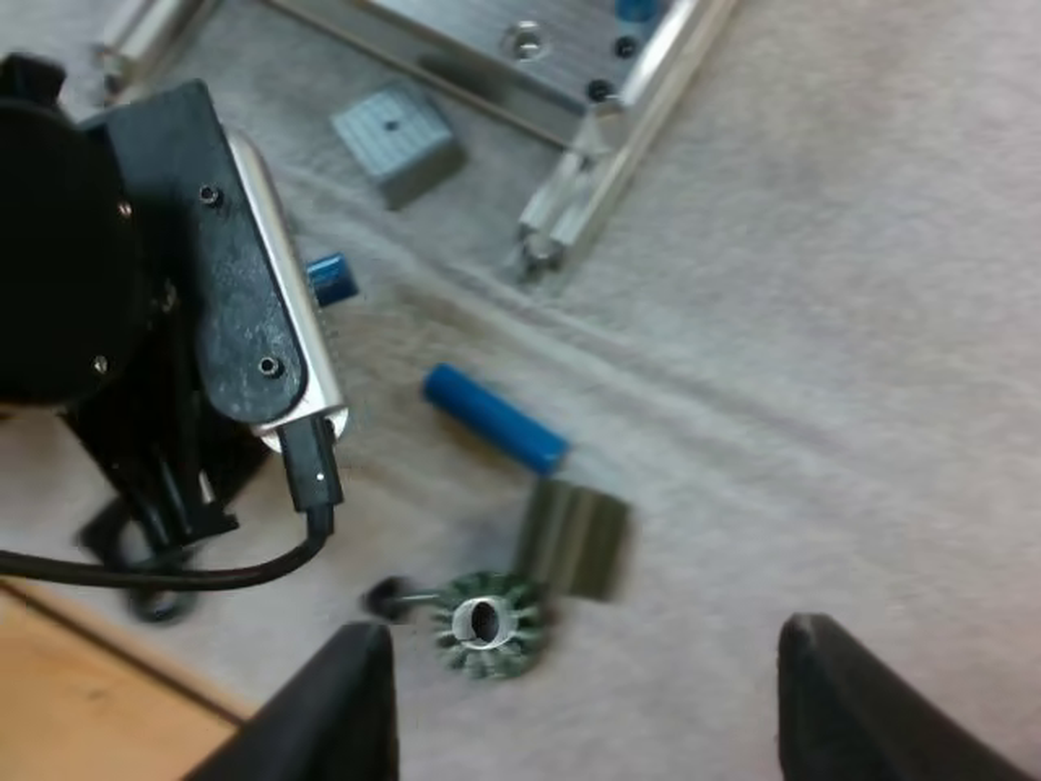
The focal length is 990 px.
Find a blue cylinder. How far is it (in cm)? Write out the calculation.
Pixel: (496, 422)
Edges: (427, 376), (560, 462)
Size in the image = √((560 − 427)² + (462 − 376)²) = 158 px
Real size ≈ 6.8 cm
Depth = focal length × real size / size in the image = 990 × 6.8 / 158 = 42.6 cm
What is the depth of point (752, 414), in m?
0.414
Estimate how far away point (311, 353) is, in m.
0.250
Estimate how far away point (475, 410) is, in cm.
41.5
